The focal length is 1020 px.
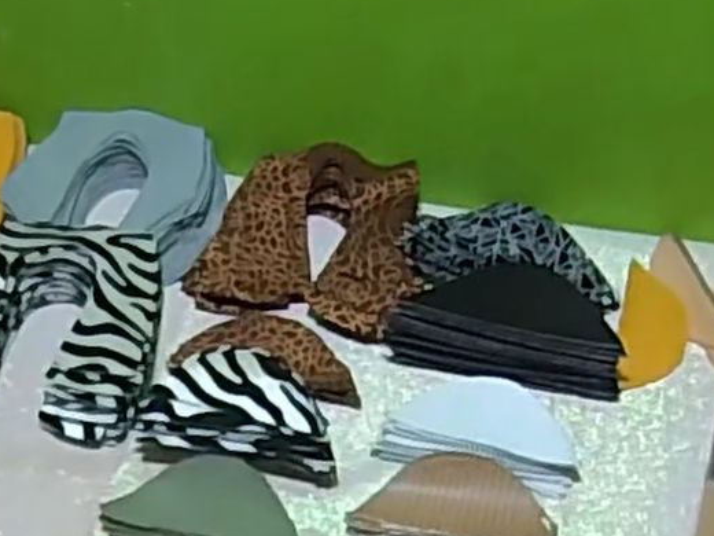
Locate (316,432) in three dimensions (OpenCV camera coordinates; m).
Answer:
(-0.024, 0.096, 0.600)

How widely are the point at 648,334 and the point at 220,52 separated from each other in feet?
1.146

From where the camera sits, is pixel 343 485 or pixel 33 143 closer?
pixel 343 485

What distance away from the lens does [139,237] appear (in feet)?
2.338

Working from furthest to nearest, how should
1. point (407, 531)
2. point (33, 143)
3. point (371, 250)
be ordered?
1. point (33, 143)
2. point (371, 250)
3. point (407, 531)

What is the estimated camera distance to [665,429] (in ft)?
2.160

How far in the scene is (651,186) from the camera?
0.724 metres

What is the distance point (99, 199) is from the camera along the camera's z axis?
30.41 inches

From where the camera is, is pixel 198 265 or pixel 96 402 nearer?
pixel 96 402

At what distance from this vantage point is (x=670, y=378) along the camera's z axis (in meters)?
0.675

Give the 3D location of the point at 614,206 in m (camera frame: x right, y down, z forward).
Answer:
(0.184, -0.044, 0.740)

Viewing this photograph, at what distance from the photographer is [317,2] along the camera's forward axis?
689mm

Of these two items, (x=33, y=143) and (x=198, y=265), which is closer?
(x=198, y=265)

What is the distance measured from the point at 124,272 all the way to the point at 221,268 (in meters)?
0.069

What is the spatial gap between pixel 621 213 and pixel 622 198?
1.2 centimetres

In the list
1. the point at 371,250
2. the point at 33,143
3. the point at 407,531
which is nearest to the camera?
the point at 407,531

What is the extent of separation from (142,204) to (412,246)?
0.659ft

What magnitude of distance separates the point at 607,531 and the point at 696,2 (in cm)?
33.2

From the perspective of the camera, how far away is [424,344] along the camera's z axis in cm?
66.9

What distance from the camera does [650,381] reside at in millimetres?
674

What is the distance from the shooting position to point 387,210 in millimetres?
718

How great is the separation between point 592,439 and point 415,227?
0.612 feet

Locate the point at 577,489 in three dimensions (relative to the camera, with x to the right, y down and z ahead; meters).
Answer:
(0.134, 0.134, 0.631)
